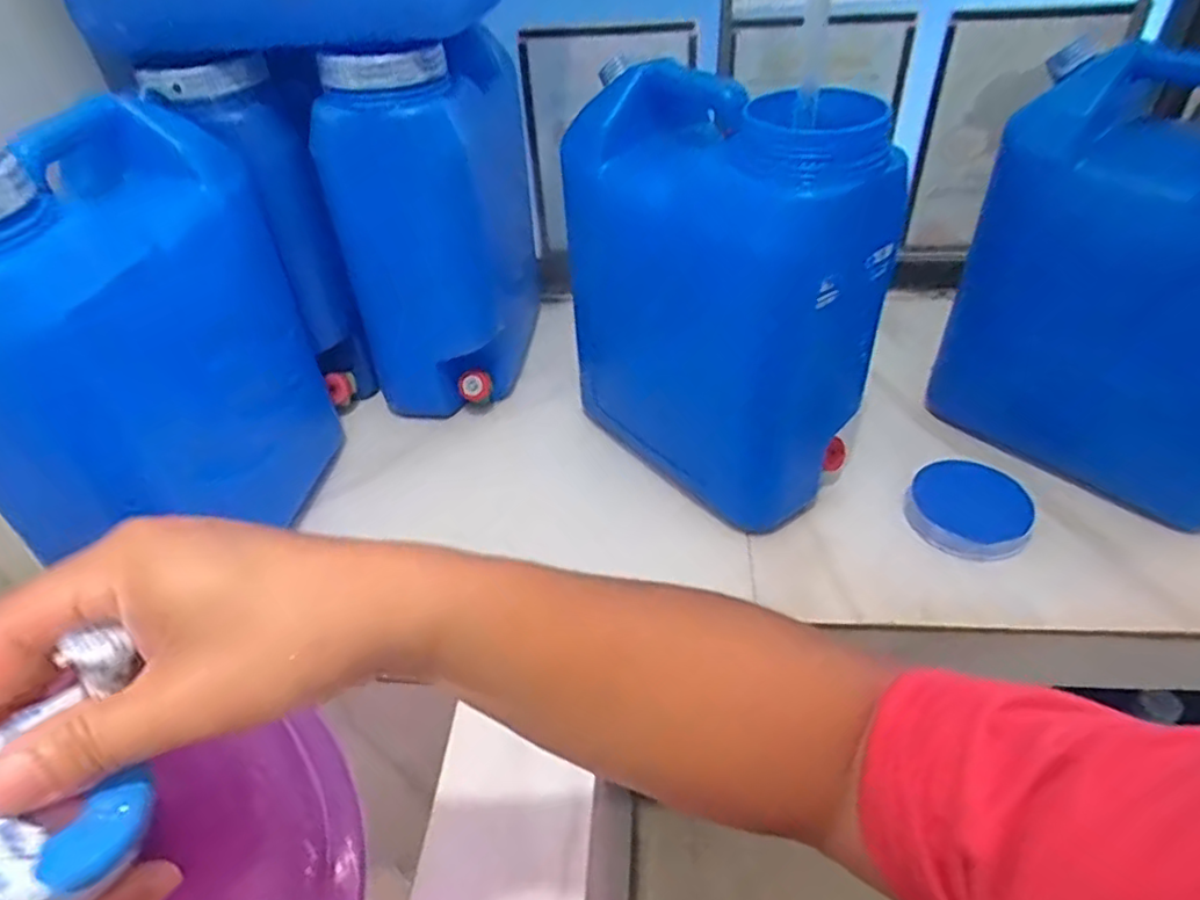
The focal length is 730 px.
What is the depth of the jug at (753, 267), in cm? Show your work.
Edges: (732, 80), (732, 525)
Actual size ≈ 44.9 cm
Size in pixels = 525 - 80 = 445 px
Depth = focal length · actual size / size in pixels = 730 · 44.9 / 445 = 73.7 cm
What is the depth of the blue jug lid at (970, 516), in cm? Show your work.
Edges: (903, 511), (1035, 512)
Actual size ≈ 14.0 cm
Size in pixels = √((1035 - 903)² + (512 - 511)²) = 132 px
Depth = focal length · actual size / size in pixels = 730 · 14.0 / 132 = 77.4 cm
